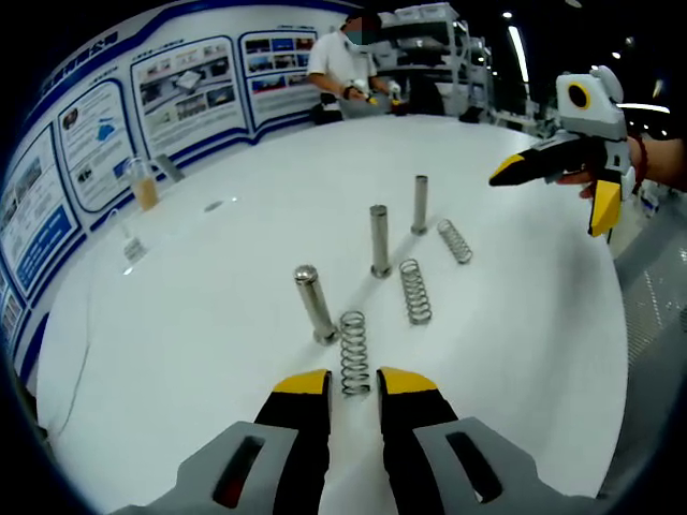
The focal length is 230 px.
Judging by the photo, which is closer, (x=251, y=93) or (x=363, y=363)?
(x=363, y=363)

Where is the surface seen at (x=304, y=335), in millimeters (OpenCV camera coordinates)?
(-31, 49, 147)

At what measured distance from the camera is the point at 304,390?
3.20 inches

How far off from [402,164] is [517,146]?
1.970 ft

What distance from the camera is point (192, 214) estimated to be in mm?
355

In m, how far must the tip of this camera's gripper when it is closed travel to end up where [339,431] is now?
0.038

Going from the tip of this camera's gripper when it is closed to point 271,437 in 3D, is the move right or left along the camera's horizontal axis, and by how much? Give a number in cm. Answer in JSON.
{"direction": "left", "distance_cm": 2.7}

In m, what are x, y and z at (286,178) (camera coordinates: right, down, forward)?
(-0.119, -0.159, 0.397)

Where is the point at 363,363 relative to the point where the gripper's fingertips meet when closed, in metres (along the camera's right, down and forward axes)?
(0.005, 0.001, 0.011)

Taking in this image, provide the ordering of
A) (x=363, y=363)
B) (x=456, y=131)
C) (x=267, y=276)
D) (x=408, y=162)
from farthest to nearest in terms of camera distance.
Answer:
(x=456, y=131), (x=408, y=162), (x=267, y=276), (x=363, y=363)

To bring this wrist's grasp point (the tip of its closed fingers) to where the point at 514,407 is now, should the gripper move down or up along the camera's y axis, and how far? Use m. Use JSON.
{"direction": "down", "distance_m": 0.026}

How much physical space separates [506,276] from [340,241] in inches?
6.23

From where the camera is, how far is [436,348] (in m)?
0.128

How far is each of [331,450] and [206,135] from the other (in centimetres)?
220.5

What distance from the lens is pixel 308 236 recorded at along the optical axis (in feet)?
0.776

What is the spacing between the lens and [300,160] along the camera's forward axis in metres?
0.493

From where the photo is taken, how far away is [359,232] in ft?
0.759

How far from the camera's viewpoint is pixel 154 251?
10.74 inches

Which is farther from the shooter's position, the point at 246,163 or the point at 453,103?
the point at 453,103

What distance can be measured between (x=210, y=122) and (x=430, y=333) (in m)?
2.206

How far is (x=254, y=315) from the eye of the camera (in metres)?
0.163

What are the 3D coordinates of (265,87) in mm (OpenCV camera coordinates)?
(-807, -1693, 1603)

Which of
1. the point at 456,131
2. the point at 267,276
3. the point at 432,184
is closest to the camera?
the point at 267,276

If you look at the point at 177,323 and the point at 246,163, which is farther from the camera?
the point at 246,163

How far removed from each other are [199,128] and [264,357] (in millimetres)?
2127

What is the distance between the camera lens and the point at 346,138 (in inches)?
25.32

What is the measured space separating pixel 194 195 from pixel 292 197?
328mm
